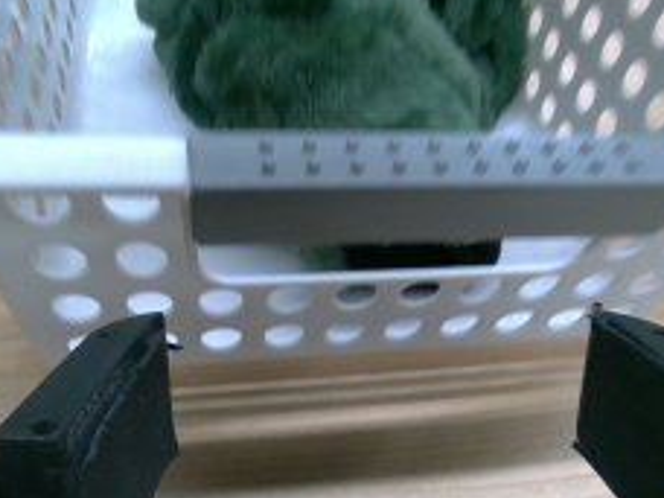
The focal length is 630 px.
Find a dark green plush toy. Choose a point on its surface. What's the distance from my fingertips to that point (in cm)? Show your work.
Where the fingertips would meet: at (366, 359), depth ≈ 11.4 cm
Dark green plush toy: at (313, 48), depth ≈ 14.1 cm
Forward = object depth − fingertip depth = 14.1 − 11.4 = 2.7 cm
Right of the fingertips ≈ -0.9 cm
Down from the fingertips ≈ -6.8 cm
Total distance = √(forward² + right² + down²) = √(2.7² + (-0.9)² + (-6.8)²) = 7.4 cm
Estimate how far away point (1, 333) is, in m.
0.160
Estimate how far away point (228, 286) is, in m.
0.127
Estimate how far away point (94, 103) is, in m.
0.212
